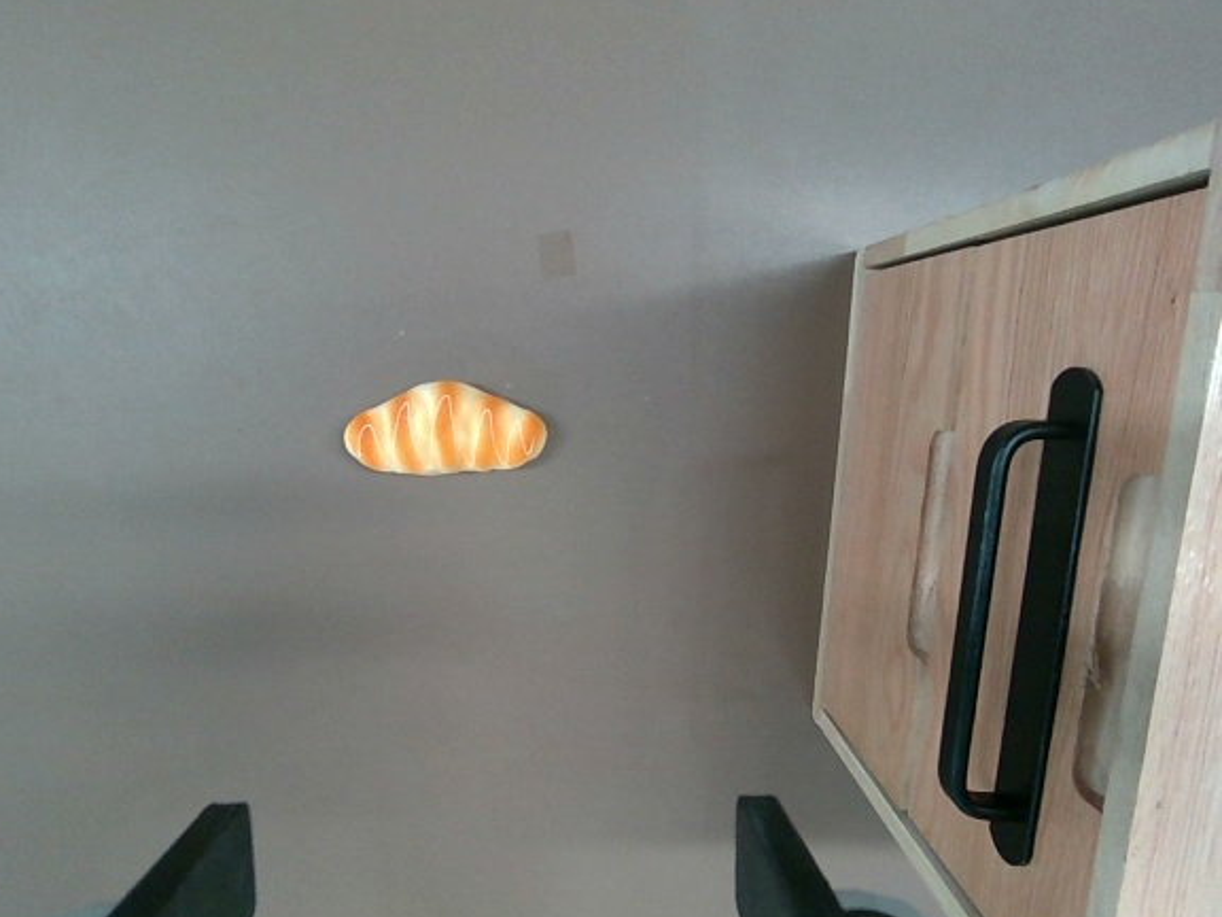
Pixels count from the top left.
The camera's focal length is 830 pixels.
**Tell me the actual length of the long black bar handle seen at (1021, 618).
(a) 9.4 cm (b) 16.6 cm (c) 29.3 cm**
(b)

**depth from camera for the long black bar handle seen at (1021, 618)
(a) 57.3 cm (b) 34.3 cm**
(b)

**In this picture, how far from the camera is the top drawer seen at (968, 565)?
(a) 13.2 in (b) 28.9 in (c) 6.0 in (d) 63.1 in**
(a)

